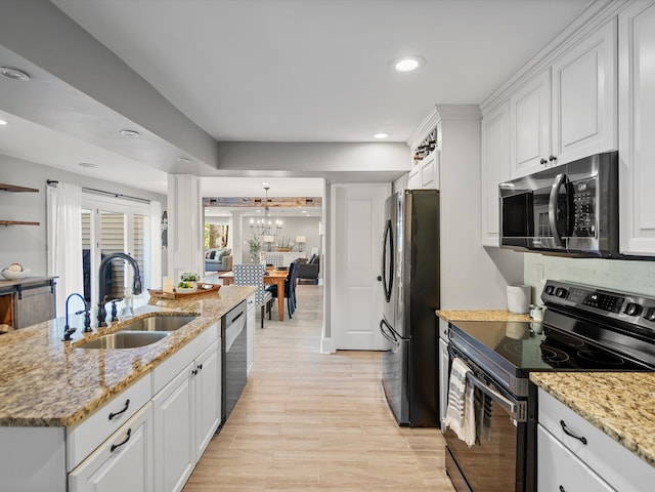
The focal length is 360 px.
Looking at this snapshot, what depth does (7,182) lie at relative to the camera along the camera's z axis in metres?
4.18

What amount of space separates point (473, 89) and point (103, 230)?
6.22 metres

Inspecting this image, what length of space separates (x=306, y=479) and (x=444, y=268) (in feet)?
5.43

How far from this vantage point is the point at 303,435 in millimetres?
2551

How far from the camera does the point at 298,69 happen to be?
6.72ft

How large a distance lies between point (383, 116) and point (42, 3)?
212 cm

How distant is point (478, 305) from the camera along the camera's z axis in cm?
267

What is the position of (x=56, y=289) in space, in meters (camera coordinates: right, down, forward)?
(-3.66, 0.59, 4.82)

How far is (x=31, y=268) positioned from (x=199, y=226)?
241cm

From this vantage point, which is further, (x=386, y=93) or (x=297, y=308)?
(x=297, y=308)

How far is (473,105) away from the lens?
258 cm

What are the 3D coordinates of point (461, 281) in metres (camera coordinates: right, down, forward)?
(1.00, 0.26, 2.66)

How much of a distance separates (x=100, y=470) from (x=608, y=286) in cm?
235

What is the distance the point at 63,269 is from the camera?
4.89 metres

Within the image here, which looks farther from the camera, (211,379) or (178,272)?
(178,272)

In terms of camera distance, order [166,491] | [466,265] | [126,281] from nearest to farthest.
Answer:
[166,491] < [466,265] < [126,281]

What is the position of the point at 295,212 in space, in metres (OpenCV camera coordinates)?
(-1.17, -1.20, 12.91)

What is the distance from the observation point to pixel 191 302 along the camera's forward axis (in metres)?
2.92

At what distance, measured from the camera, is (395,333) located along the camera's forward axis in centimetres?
279

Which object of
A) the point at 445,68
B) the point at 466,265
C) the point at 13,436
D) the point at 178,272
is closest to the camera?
the point at 13,436

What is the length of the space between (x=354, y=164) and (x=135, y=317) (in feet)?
7.81

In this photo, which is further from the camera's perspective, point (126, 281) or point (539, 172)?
point (126, 281)

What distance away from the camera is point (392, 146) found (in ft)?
11.9
